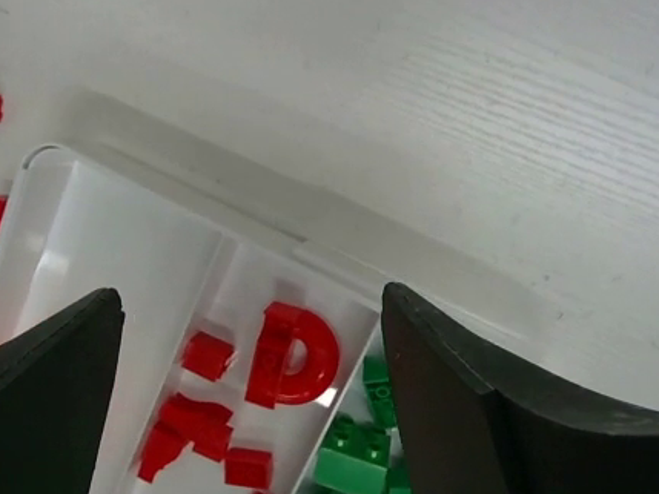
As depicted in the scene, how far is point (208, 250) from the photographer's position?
31.0 centimetres

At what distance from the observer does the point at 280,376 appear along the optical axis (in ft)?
0.964

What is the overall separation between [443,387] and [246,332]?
22.4 centimetres

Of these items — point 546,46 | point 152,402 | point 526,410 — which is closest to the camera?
point 526,410

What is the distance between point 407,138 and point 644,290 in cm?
12.8

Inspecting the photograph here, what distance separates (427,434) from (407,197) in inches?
7.81

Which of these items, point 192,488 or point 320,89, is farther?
point 192,488

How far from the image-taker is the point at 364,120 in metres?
0.295

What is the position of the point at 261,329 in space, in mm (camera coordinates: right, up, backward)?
(-33, -40, -295)

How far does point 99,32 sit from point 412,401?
0.888ft

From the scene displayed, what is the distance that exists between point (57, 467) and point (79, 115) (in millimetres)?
254

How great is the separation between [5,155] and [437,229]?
23.9 cm

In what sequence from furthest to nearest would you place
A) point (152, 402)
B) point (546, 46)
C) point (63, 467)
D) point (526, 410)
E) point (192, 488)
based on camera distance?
point (192, 488) > point (152, 402) > point (546, 46) > point (63, 467) > point (526, 410)

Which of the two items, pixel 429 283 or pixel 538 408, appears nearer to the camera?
pixel 538 408

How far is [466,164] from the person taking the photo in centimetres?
29.3

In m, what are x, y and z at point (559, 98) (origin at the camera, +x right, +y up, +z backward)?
(0.104, 0.067, -0.282)

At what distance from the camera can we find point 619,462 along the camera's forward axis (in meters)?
0.051

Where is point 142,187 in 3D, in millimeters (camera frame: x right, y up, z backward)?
(-96, 30, -304)

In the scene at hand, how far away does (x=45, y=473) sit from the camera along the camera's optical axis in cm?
9.7

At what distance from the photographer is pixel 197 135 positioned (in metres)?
0.307

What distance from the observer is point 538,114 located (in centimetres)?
28.4

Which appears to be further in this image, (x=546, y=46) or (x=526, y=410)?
(x=546, y=46)

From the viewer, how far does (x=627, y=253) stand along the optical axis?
0.290 metres
